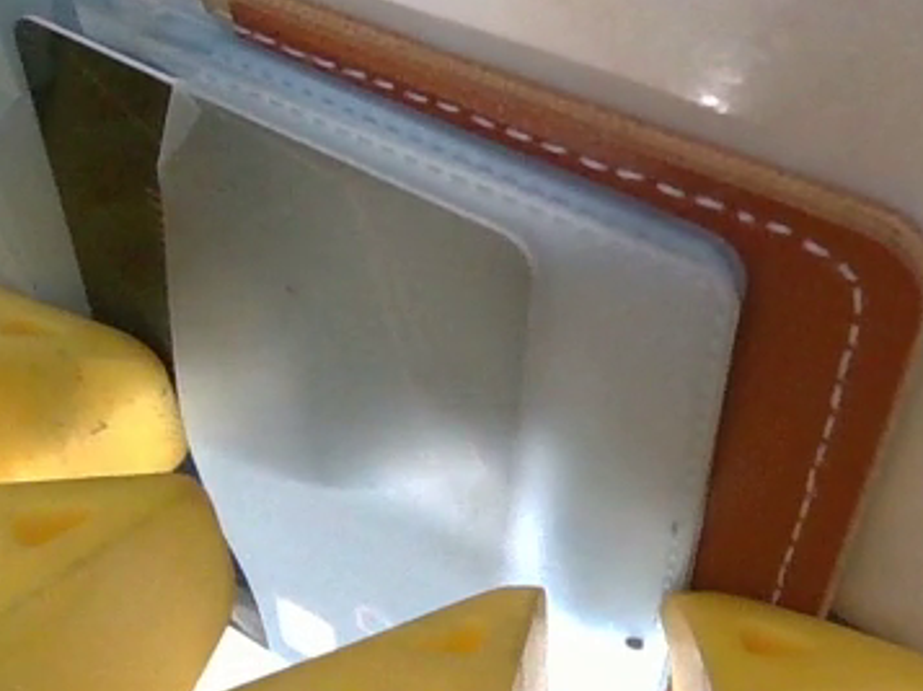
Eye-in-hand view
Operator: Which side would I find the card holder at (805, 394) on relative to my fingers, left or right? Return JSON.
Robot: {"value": "right"}
